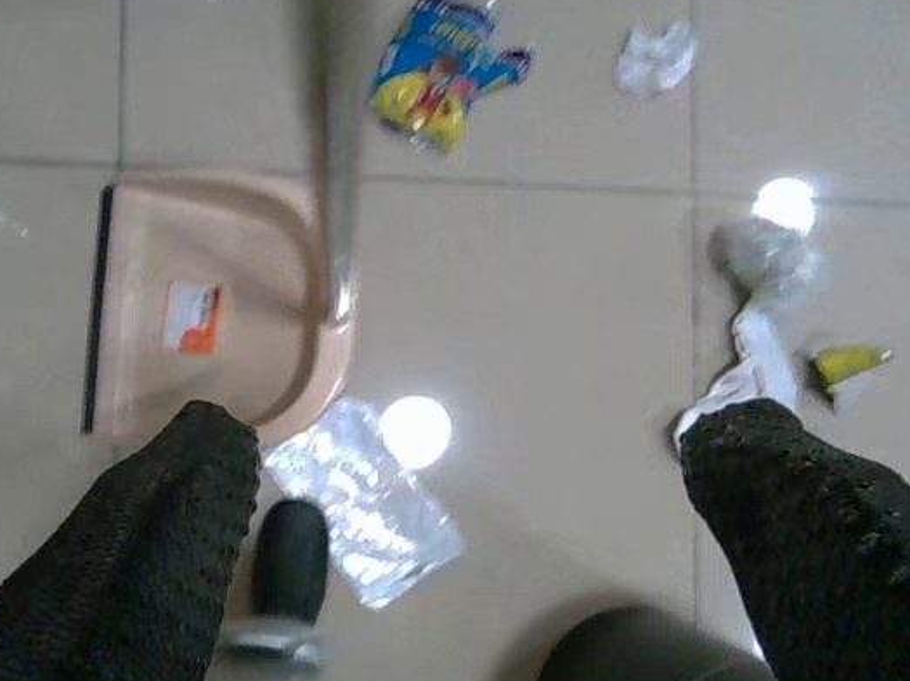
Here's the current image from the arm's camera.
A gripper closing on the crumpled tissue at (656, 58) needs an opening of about 2.4 inches.
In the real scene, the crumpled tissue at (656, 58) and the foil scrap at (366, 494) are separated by 20.0 inches, point to point.
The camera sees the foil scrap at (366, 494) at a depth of 25.7 inches.
